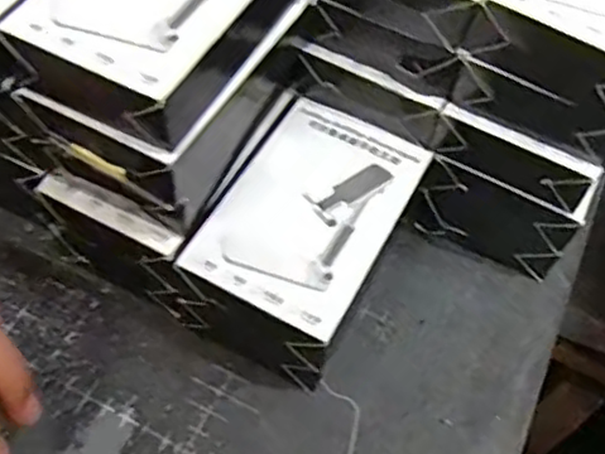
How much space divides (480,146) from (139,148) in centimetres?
15.5

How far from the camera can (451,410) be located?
33.8cm

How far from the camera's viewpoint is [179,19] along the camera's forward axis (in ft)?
0.853

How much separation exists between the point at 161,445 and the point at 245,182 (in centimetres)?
11.9

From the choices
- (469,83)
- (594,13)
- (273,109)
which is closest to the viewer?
(594,13)

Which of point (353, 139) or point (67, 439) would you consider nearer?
point (67, 439)

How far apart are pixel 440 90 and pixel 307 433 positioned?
0.159 meters

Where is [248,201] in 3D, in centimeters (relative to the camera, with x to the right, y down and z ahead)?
(-2.4, -1.1, 31.9)

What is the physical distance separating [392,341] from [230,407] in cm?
8.3

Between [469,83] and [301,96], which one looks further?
[301,96]

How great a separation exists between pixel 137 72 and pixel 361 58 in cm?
12.6

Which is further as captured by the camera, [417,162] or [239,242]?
[417,162]

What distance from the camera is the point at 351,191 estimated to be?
1.086ft

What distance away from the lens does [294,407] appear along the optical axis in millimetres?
327

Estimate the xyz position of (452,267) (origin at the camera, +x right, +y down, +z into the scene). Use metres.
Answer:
(0.075, 0.021, 0.381)

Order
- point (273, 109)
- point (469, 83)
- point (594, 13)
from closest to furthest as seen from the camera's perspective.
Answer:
point (594, 13), point (469, 83), point (273, 109)

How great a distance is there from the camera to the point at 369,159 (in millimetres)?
342

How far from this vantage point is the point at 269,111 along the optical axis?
35.3 centimetres

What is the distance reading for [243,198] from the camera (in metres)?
0.320

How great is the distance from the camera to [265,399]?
1.081 feet

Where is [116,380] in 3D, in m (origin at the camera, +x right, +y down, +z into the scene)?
(-0.083, 0.068, 0.325)

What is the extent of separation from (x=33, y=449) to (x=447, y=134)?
22.5cm

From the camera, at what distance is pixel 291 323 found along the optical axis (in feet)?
0.962
